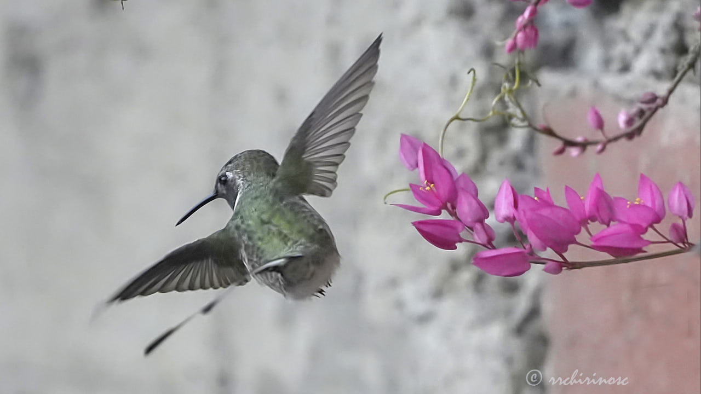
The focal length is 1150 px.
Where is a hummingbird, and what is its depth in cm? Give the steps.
Position in the image: (272, 211)
Edges: (145, 354), (381, 34)
Apparent size = √((381 − 145)² + (354 − 34)²) = 398 px
True size ≈ 9.7 cm
Distance from the camera = focal length × true size ÷ apparent size = 1150 × 9.7 ÷ 398 = 28.0 cm
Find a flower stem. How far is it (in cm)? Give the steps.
Position in the image: (625, 259)
Edges: (568, 267), (690, 249)
Apparent size = √((690 − 568)² + (267 − 249)²) = 123 px
True size ≈ 2.6 cm
Distance from the camera = focal length × true size ÷ apparent size = 1150 × 2.6 ÷ 123 = 24.3 cm
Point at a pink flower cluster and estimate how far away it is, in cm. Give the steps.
Position in the image: (536, 215)
Edges: (397, 204), (685, 230)
Apparent size = √((685 − 397)² + (230 − 204)²) = 289 px
True size ≈ 6.3 cm
Distance from the camera = focal length × true size ÷ apparent size = 1150 × 6.3 ÷ 289 = 25.1 cm
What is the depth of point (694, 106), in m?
0.383
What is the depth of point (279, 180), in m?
0.294
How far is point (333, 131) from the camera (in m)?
0.290
